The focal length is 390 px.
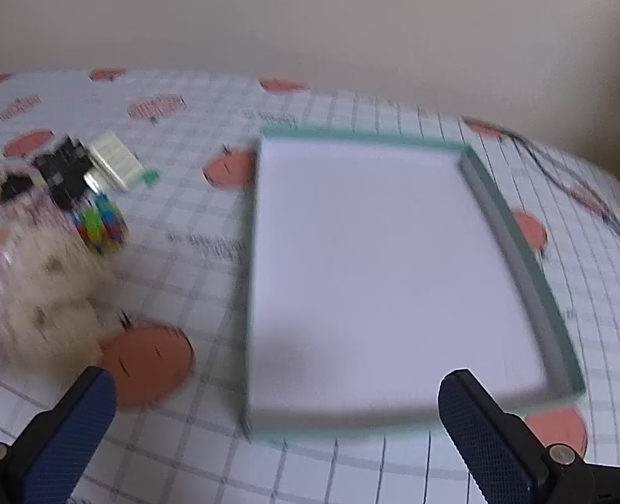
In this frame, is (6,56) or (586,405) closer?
(586,405)

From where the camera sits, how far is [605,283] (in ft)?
1.045

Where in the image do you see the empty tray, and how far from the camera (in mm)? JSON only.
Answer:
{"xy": [394, 265], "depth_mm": 300}

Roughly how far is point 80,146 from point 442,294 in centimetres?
37.2

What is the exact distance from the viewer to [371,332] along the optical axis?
258 millimetres

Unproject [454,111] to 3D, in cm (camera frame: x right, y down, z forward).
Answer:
(22.7, -21.5, 54.6)

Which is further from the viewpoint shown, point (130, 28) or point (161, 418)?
point (130, 28)

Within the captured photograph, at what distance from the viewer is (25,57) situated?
0.582 m

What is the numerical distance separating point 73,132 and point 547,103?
67.1 centimetres

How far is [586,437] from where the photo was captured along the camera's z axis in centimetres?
21.2

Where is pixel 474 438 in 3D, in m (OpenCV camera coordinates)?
(0.043, 0.047, 0.085)

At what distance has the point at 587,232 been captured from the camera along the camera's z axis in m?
0.370

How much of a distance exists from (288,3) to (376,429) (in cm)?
53.6

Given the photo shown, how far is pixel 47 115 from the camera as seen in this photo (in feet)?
1.406

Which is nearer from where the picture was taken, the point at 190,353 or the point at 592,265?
the point at 190,353

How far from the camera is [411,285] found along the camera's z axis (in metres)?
0.289

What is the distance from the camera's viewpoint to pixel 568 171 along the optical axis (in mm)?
450

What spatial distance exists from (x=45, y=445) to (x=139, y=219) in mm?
273
